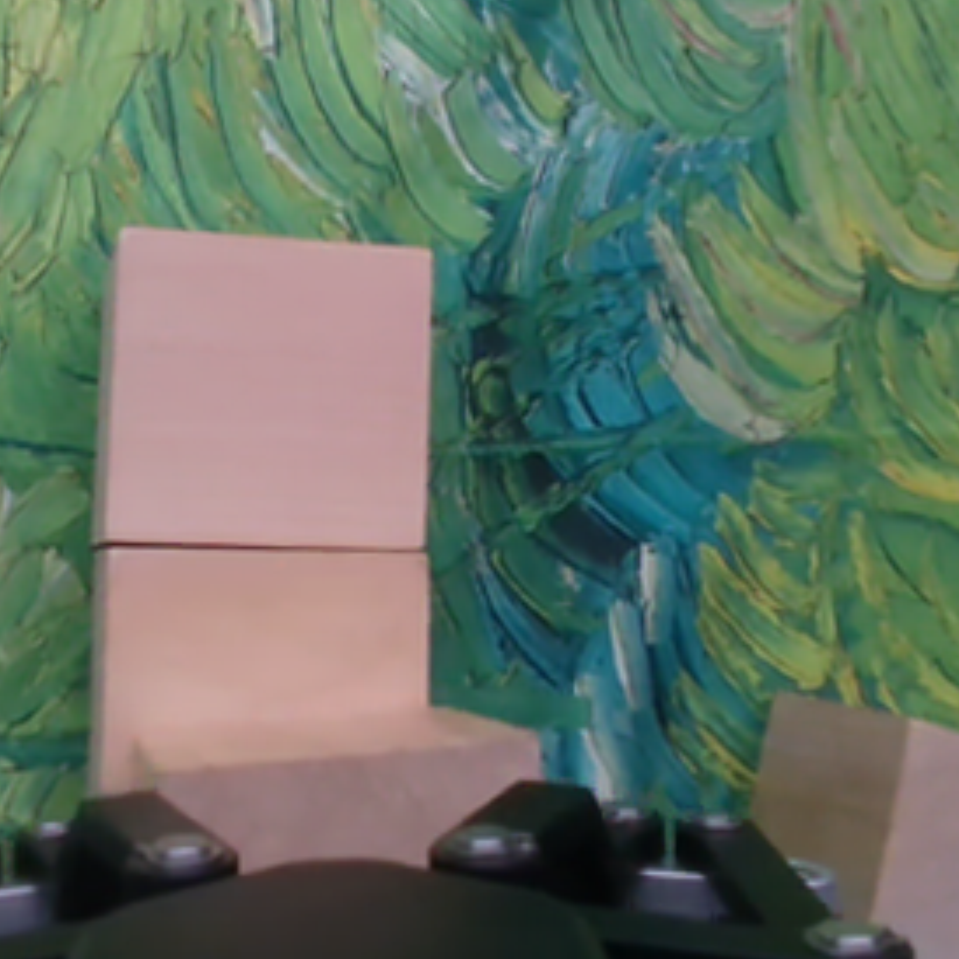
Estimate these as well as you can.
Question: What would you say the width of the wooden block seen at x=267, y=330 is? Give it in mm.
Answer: 61

